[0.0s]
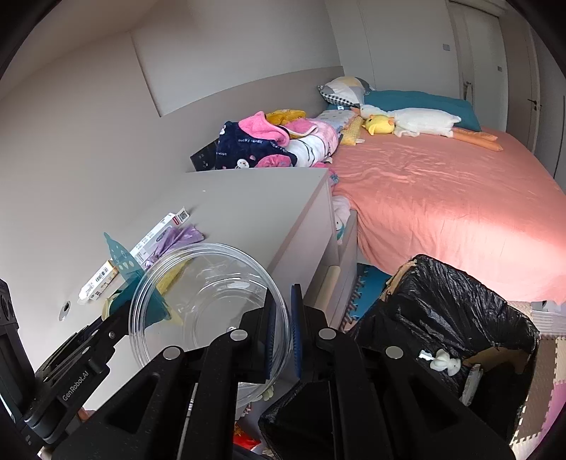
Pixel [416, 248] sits 76.3 cm from the camera.
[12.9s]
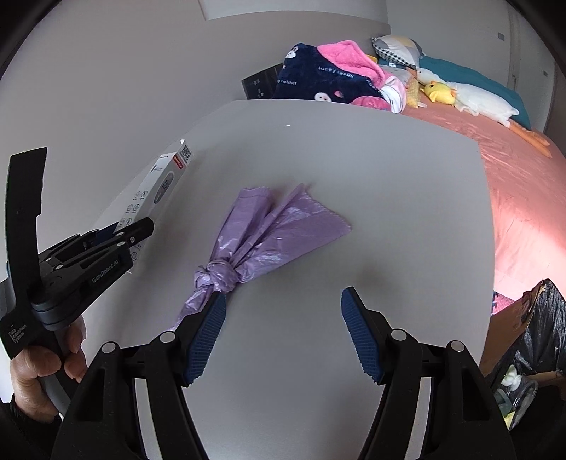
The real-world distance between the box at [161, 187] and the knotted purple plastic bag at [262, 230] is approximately 12.8 cm.
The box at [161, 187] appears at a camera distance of 20.2 cm.
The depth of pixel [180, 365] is 6.2 cm.
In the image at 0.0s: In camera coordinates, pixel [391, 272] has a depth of 91.9 cm.
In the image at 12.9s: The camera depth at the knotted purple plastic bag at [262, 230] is 16.7 cm.
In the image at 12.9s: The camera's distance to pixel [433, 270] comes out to 13.3 cm.
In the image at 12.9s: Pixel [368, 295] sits 13.7 cm from the camera.
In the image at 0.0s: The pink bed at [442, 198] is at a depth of 68.8 cm.
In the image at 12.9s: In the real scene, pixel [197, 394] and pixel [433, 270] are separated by 19.3 cm, point to point.
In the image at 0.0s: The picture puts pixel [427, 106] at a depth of 114.5 cm.
